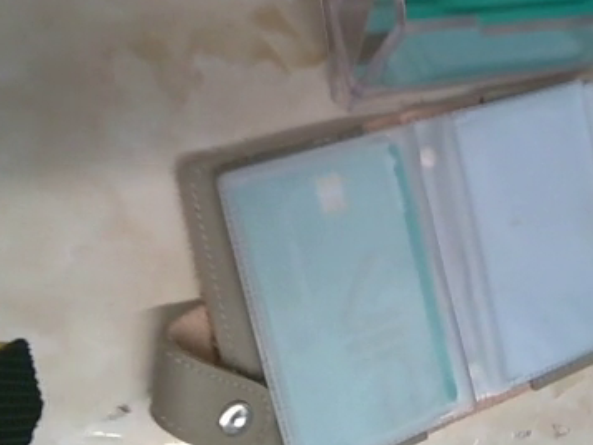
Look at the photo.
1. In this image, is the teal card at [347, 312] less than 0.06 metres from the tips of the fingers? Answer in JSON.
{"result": false}
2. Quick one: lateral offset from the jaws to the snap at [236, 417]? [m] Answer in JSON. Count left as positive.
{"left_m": 0.031}
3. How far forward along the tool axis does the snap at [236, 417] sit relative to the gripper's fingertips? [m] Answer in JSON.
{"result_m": 0.060}
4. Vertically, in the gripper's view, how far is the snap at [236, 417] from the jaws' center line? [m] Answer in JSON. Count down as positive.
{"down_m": 0.077}
